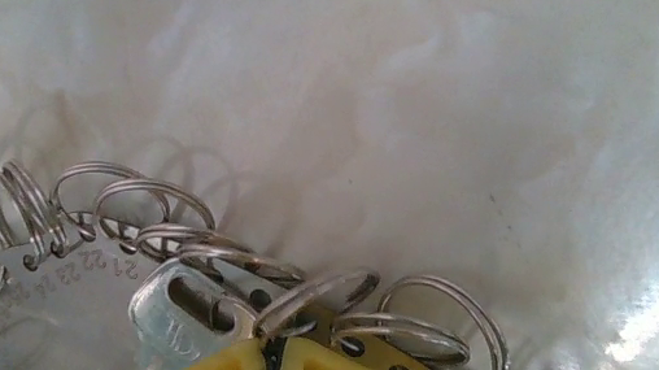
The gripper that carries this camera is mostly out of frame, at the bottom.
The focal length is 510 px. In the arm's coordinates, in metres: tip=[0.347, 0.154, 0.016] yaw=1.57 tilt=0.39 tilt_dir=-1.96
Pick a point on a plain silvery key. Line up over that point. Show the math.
Plain silvery key: pixel (175, 313)
Spot straight below the gripper: (292, 340)
Gap right in the image ≈ -0.023 m
Gap up in the image ≈ 0.004 m
Image right, in the arm's axes = (cos(yaw), sin(yaw)) = (cos(1.57), sin(1.57)) = (0.001, 1.000)
Image up, in the arm's axes = (-sin(yaw), cos(yaw)) = (-1.000, 0.001)
Move = gap right × image right + gap up × image up = -0.023 × (0.001, 1.000) + 0.004 × (-1.000, 0.001) = (-0.004, -0.023) m
Goal = tip + move = (0.347, 0.154) + (-0.004, -0.023) = (0.343, 0.131) m
Length of the move = √((-0.004)² + (-0.023)²) = 0.023 m
Lined up already (within 0.02 m)? 0.023 ≥ 0.02, so no
